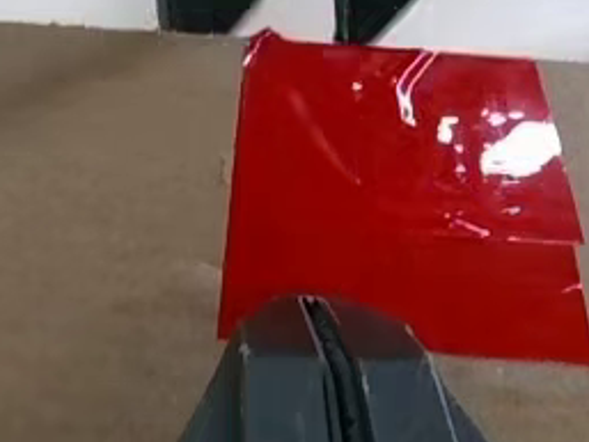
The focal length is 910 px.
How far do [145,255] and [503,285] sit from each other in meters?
0.046

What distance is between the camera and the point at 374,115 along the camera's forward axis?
0.136 m

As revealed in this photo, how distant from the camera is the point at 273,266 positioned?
4.52 inches

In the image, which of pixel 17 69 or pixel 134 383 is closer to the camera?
pixel 134 383

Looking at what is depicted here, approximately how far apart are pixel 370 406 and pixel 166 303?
45 millimetres

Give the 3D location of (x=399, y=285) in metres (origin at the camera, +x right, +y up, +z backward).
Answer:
(0.013, -0.008, -0.115)

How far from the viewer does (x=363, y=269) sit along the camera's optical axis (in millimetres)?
116

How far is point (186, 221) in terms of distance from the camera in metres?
0.118

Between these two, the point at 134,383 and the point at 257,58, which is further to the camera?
the point at 257,58

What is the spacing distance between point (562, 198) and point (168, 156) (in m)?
0.055

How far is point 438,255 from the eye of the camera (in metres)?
0.119

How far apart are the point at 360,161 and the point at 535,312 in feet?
0.106

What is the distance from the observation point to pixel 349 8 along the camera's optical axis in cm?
16.0

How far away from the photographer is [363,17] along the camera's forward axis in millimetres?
161

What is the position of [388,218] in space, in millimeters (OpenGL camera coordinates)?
(12, 0, -123)

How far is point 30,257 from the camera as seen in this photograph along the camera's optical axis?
0.111 m

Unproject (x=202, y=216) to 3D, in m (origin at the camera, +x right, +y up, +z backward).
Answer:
(-0.012, 0.000, -0.119)

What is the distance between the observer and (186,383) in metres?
0.101

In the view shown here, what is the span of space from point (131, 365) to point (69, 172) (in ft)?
0.107

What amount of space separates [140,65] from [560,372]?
0.247 feet
